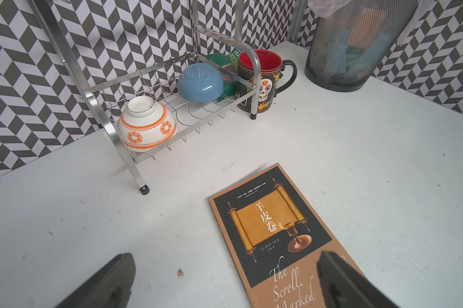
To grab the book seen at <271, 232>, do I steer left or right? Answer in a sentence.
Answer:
With respect to the fingers, the book seen at <271, 232> is located on the right.
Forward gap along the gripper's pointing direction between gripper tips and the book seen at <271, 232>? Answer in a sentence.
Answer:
Projected onto the approach axis, the distance from the fingertips to the book seen at <271, 232> comes to 15.3 centimeters.
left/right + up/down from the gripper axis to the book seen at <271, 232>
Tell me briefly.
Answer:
Move 10.7 centimeters right and 17.0 centimeters down.
